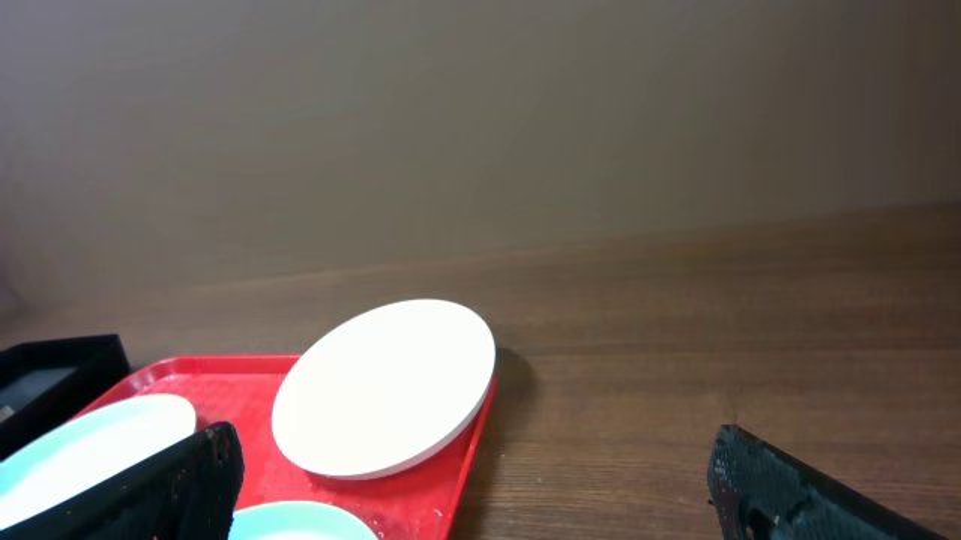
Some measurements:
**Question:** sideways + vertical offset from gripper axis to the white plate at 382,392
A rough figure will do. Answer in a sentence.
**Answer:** To center the white plate at 382,392 on the tool axis, the gripper moves 0.08 m left and 0.19 m down.

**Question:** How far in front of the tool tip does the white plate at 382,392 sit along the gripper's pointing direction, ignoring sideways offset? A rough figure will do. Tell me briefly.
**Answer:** Around 0.26 m forward.

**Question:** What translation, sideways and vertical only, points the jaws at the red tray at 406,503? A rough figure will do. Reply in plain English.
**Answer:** 0.05 m left and 0.19 m down to line up with the red tray at 406,503.

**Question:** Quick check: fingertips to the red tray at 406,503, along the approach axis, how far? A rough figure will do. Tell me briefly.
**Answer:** About 0.15 m, forward only.

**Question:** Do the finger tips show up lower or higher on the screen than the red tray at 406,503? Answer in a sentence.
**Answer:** The finger tips are higher in the photo.

